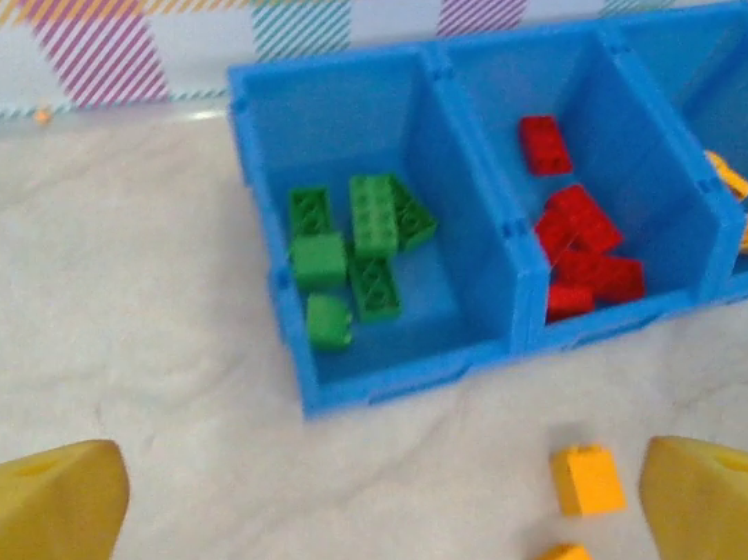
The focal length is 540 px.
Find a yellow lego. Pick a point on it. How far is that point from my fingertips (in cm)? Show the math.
Where the fingertips would meet: at (381, 468), depth: about 9.3 cm
Yellow lego: at (583, 469), depth: about 35.7 cm
Ahead = object depth - fingertip depth = 35.7 - 9.3 = 26.4 cm
Right of the fingertips: about 13.6 cm
Down from the fingertips: about 10.2 cm
Total distance = sqrt(ahead^2 + right^2 + down^2) = sqrt(26.4^2 + 13.6^2 + 10.2^2) = 31.4 cm
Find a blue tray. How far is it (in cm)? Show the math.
Pixel: (643, 90)
Edges: (514, 32), (574, 347)
Size in the image = sqrt((574 - 514)^2 + (347 - 32)^2) = 321 px
Real size: about 24.5 cm
Distance = focal length * real size / size in the image = 540 * 24.5 / 321 = 41.2 cm
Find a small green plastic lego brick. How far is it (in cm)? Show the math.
Pixel: (327, 316)
Edges: (329, 297), (329, 351)
Size in the image = 351 - 297 = 54 px
Real size: about 3.9 cm
Distance = focal length * real size / size in the image = 540 * 3.9 / 54 = 39.0 cm
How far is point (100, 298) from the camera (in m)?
0.41
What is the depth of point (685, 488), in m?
0.08
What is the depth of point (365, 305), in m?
0.41
